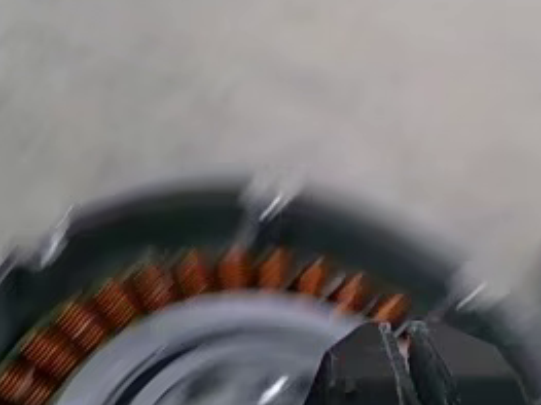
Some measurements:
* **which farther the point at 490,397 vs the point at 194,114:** the point at 194,114
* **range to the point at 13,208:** 5.8 inches
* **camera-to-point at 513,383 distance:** 2.9 inches
